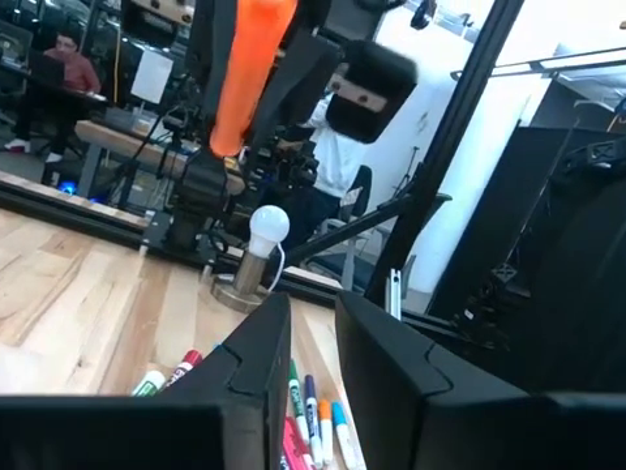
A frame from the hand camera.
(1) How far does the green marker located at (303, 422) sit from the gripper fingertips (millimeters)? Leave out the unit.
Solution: 331
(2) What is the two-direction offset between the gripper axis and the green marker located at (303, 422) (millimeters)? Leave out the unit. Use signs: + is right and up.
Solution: 13, -246
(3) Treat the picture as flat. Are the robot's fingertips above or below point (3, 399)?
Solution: above
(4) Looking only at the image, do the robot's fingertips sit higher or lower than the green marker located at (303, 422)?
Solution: higher
